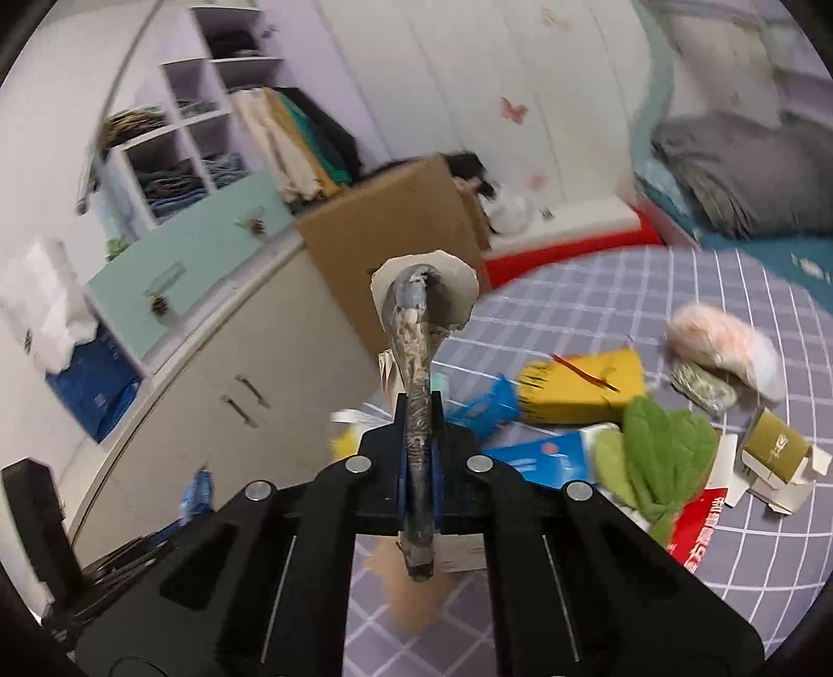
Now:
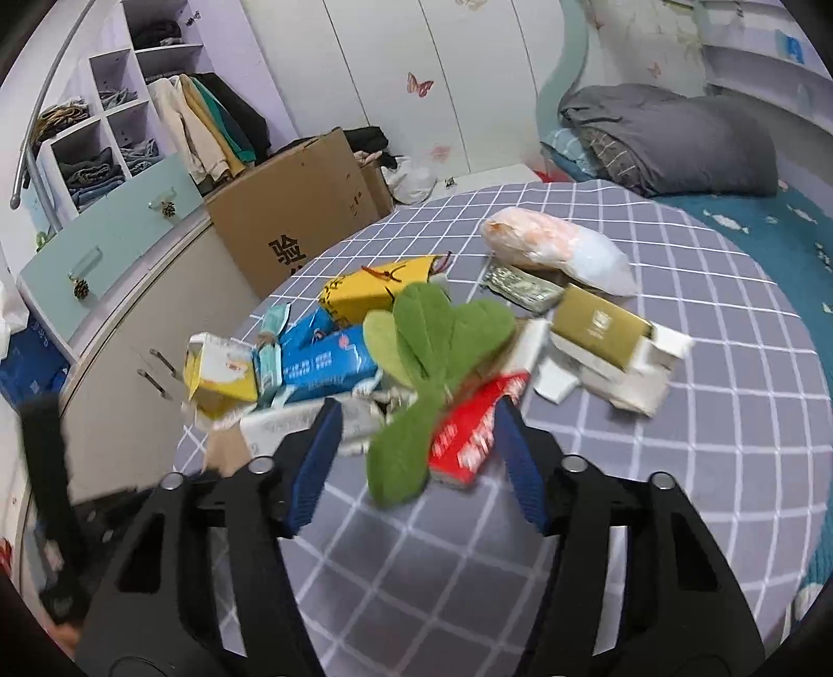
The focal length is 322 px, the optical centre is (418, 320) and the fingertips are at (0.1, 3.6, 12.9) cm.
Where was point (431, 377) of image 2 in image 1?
[660, 501]
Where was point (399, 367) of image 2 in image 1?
[628, 489]
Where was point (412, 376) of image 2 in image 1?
[642, 499]
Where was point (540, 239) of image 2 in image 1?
[726, 344]
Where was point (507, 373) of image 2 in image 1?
[711, 491]
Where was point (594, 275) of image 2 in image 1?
[766, 384]
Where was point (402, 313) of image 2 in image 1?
[632, 434]
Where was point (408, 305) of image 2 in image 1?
[636, 426]
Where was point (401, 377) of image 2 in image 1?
[628, 498]
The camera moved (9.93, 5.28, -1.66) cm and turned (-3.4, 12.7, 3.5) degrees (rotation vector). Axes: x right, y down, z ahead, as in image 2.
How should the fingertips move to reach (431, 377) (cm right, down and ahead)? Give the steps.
Same point in image 1: (660, 501)
Lens distortion: too large to triangulate
Depth ≈ 15.5 cm
Right of the camera = (x - centre x) * depth / focal length = (431 - 418) * 15.5 / 322 = 0.6 cm
Down from the camera = (y - centre y) * depth / focal length = (377 - 320) * 15.5 / 322 = 2.7 cm
Offset = (right, down, depth) - fingertips = (0.6, 2.7, 15.5) - (0.1, 3.6, 12.9) = (0.5, -0.9, 2.6) cm
Between the fingers? no
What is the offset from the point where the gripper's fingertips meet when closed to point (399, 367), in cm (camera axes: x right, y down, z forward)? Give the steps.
Same point in image 1: (628, 489)
Lens distortion: too large to triangulate
Depth ≈ 17.3 cm
Right of the camera = (x - centre x) * depth / focal length = (399 - 418) * 17.3 / 322 = -1.0 cm
Down from the camera = (y - centre y) * depth / focal length = (367 - 320) * 17.3 / 322 = 2.5 cm
Offset = (right, down, depth) - fingertips = (-1.0, 2.5, 17.3) - (0.1, 3.6, 12.9) = (-1.1, -1.1, 4.4) cm
Between the fingers? no
